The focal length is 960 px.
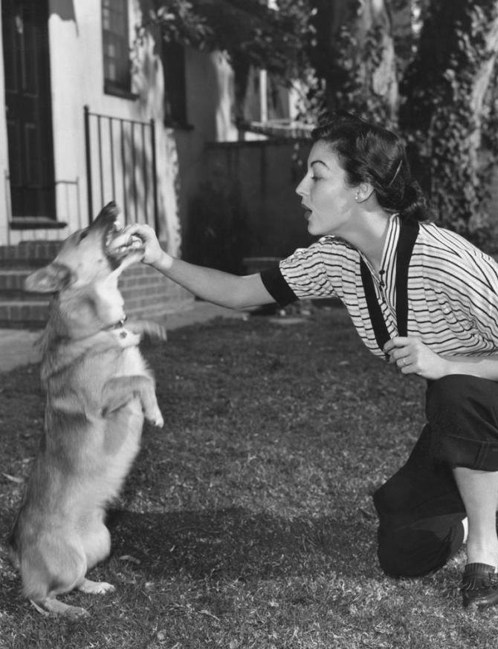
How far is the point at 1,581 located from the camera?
3.87 meters

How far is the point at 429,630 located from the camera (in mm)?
3317

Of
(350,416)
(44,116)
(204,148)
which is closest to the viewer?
(350,416)

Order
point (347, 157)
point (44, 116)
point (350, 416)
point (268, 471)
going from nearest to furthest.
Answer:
point (347, 157) < point (268, 471) < point (350, 416) < point (44, 116)

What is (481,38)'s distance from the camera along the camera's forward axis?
13.0 meters

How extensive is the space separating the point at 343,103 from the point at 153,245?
32.1 feet

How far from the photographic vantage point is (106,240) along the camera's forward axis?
12.6 feet

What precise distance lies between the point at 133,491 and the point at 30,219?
24.1 feet

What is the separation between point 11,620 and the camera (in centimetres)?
351

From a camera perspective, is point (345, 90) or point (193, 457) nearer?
point (193, 457)

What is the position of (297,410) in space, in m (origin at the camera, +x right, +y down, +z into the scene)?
(0.33, 0.58, 6.45)

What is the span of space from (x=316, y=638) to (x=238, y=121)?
44.8 ft

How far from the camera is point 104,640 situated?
10.9 ft

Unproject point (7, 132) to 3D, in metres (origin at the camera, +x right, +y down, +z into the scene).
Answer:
(-2.83, -2.26, 11.44)

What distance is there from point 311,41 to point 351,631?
11158mm

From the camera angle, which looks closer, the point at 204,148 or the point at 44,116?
the point at 44,116

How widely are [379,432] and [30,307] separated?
537 centimetres

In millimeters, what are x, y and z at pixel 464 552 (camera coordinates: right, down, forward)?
(923, 981, 4059)

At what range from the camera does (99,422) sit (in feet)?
12.2

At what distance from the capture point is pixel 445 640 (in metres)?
3.24

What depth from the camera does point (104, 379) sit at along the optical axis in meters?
3.74

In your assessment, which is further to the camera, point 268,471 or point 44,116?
point 44,116

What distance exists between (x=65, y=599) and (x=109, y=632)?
1.18 ft
